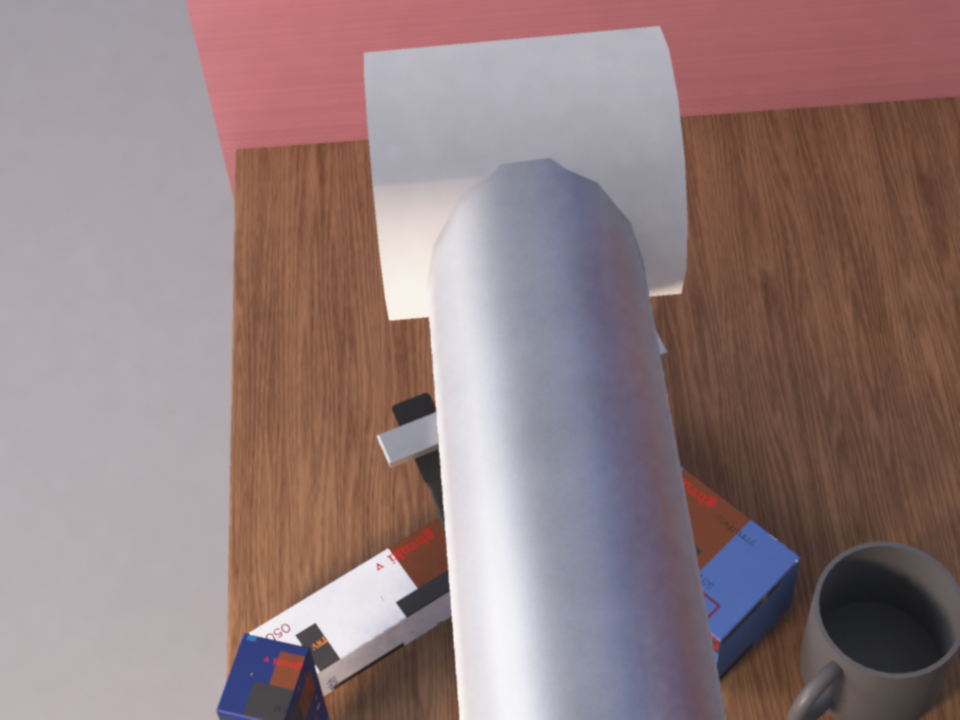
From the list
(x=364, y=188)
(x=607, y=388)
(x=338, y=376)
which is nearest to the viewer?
(x=607, y=388)

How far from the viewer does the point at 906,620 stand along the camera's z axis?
1.137 meters

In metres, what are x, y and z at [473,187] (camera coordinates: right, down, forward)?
(-0.002, -0.055, 0.587)

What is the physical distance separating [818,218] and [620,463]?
84.3 centimetres

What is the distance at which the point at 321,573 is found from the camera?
1176 millimetres

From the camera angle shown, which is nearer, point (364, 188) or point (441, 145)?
point (441, 145)

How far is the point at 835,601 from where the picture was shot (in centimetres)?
113.3

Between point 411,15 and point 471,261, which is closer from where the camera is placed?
point 471,261

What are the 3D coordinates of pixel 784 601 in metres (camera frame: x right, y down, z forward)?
(0.188, 0.149, 1.127)

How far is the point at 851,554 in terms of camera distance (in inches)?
42.66

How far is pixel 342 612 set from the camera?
3.676ft

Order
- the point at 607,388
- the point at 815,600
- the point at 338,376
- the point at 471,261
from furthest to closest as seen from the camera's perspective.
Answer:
the point at 338,376
the point at 815,600
the point at 471,261
the point at 607,388

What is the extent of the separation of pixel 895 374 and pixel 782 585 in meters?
0.217

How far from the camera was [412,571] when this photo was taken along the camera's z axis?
1.134 metres

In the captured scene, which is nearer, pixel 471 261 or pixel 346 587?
pixel 471 261

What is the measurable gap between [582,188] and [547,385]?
0.085 m

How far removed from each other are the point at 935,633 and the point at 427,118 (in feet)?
2.151

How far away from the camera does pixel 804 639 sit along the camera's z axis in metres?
1.107

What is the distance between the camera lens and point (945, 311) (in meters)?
1.270

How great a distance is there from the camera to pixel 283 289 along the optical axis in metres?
1.303

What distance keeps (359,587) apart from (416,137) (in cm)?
58.5

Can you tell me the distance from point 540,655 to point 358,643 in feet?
2.131

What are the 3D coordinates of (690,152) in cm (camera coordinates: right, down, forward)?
(15.6, -15.4, 135.8)
